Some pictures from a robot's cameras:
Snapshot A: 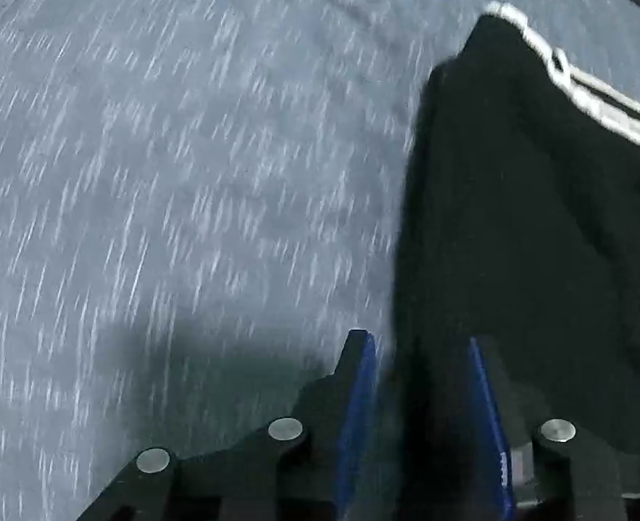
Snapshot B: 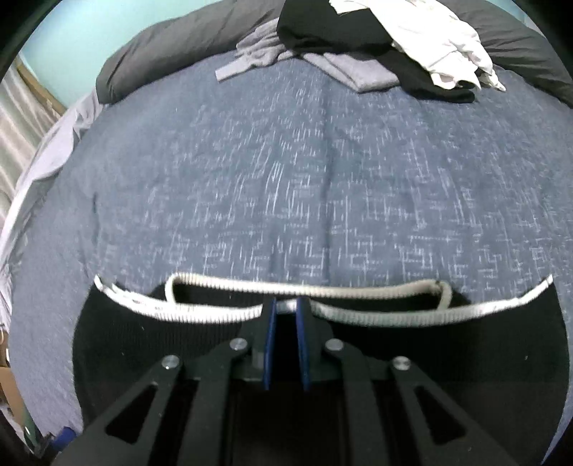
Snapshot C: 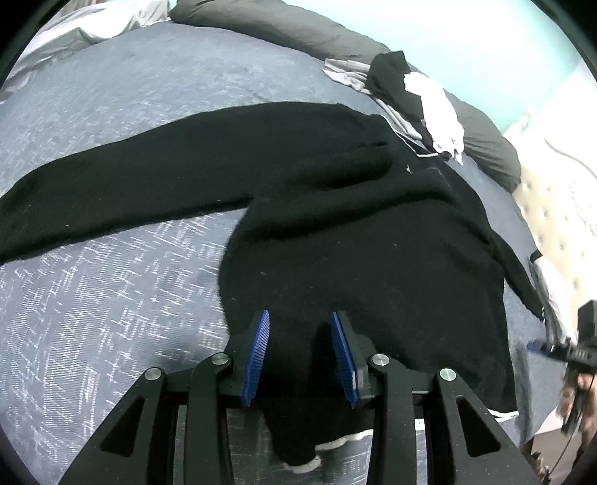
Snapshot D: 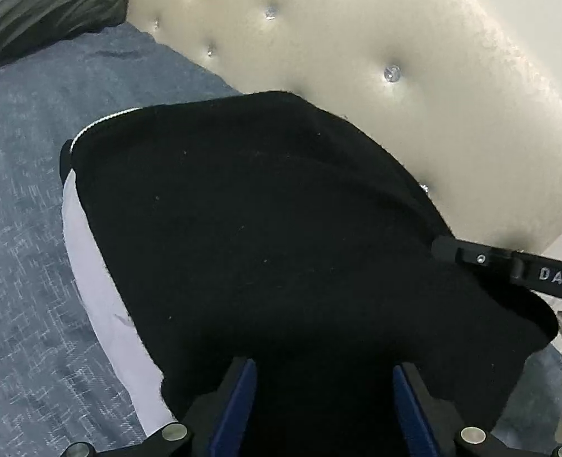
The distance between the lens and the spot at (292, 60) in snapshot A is 22.2 cm.
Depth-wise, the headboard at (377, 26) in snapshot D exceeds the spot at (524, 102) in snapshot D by 7.0 cm.
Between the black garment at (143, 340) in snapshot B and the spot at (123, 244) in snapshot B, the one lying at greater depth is the spot at (123, 244) in snapshot B.
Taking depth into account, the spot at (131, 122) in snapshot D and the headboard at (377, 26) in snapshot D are 27.2 cm apart.
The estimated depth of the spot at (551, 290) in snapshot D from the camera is 12.4 cm.
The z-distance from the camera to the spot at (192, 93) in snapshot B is 31.4 cm.
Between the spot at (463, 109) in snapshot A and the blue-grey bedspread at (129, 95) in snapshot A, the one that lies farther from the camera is the spot at (463, 109) in snapshot A.
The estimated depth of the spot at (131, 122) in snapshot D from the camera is 24.1 cm.
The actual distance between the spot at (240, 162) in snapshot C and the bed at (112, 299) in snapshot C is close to 16.0 cm.
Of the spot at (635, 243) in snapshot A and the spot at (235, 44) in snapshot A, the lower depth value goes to the spot at (235, 44) in snapshot A.
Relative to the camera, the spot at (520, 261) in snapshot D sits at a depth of 14.4 cm.
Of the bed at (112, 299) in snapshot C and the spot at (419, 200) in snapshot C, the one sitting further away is the spot at (419, 200) in snapshot C.
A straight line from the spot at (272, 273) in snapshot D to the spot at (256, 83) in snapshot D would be 38.8 cm long.
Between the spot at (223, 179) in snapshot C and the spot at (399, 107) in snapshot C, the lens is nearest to the spot at (223, 179) in snapshot C.
